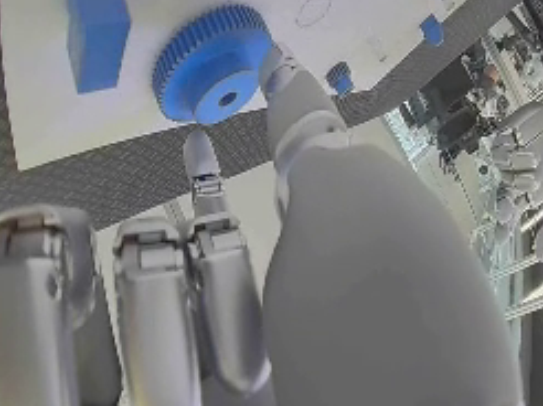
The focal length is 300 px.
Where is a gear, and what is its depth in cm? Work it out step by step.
Pixel: (217, 67)
Opposite edges: (155, 95), (270, 38)
Apparent size = sqrt((270 - 155)**2 + (95 - 38)**2) = 128 px
Physical size ~ 5.4 cm
Depth = focal length * physical size / apparent size = 300 * 5.4 / 128 = 12.7 cm
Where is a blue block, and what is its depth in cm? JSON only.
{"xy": [96, 20], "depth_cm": 5.5}
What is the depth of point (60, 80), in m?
0.091
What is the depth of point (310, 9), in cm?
15.4
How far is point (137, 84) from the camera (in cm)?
12.3
